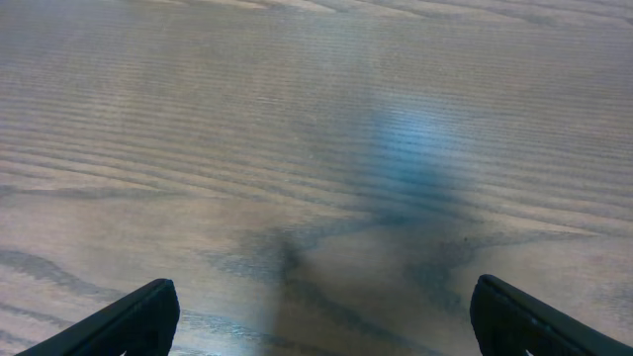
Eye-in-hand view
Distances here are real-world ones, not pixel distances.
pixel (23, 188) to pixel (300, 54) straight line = 8.5 in
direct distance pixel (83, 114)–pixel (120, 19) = 4.1 in
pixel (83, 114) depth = 9.4 in
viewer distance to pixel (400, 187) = 8.0 in
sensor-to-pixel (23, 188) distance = 8.5 in
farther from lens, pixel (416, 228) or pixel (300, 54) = pixel (300, 54)
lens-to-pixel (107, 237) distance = 7.8 in
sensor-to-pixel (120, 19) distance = 11.2 in
